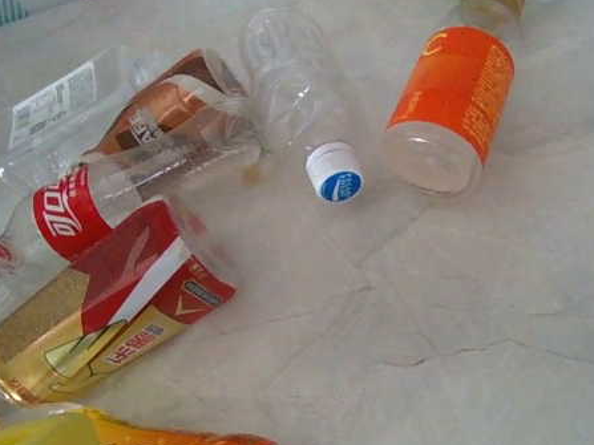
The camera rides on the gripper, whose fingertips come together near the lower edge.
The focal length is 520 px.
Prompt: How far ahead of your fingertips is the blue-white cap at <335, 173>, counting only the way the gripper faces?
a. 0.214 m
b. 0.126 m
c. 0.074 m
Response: a

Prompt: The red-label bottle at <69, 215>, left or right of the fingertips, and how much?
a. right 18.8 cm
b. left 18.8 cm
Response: b

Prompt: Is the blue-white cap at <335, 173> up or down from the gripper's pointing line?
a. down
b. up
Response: a

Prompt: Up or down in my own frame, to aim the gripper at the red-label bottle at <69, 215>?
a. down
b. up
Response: a

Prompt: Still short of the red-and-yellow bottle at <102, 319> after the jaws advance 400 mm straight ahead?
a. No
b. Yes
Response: a

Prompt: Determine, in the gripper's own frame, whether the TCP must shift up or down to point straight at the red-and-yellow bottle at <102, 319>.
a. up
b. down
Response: b

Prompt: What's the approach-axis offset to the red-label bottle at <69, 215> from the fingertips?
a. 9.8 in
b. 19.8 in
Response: a

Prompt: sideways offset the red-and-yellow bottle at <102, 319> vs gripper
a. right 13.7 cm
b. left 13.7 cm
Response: b

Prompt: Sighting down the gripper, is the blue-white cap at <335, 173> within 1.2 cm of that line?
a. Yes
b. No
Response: b

